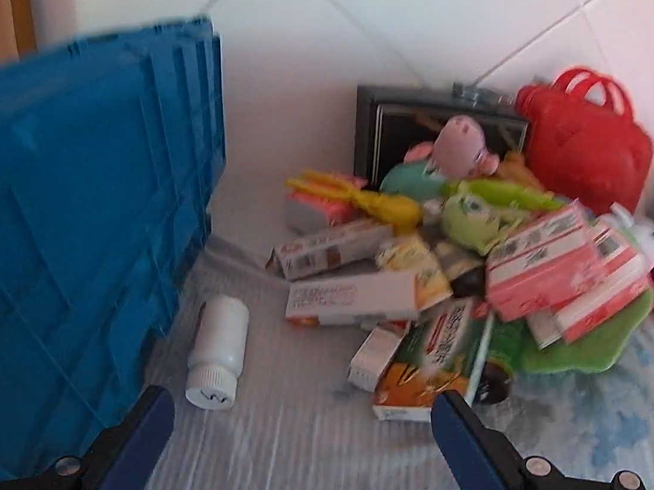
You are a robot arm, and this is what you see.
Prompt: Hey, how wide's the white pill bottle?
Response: 4.6cm.

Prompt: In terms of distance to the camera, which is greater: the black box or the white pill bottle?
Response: The black box.

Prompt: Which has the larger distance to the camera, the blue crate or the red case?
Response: The red case.

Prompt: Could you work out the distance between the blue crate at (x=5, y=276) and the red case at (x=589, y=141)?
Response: 71.1cm.

